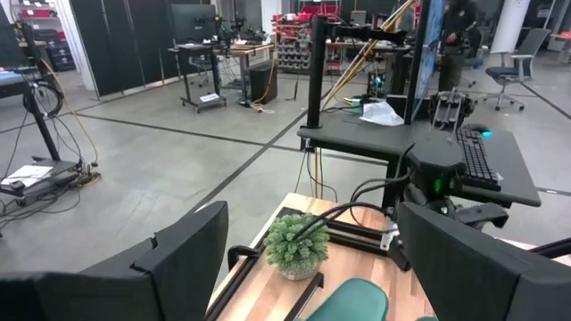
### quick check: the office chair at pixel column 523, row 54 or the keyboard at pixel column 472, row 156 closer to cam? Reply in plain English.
the keyboard

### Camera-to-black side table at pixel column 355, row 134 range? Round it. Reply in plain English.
The depth is 3 feet.

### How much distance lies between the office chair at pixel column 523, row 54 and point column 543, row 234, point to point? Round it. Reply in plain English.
Straight line: 8 feet.

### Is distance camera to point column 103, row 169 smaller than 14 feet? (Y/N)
Y

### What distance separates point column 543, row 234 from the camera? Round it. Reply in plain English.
Point column 543, row 234 sits about 6 feet away.

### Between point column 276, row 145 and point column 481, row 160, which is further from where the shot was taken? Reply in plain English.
My answer is point column 276, row 145.

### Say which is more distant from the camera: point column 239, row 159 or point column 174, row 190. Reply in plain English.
That would be point column 239, row 159.

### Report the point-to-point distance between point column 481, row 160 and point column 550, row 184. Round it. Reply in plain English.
7 feet or so.

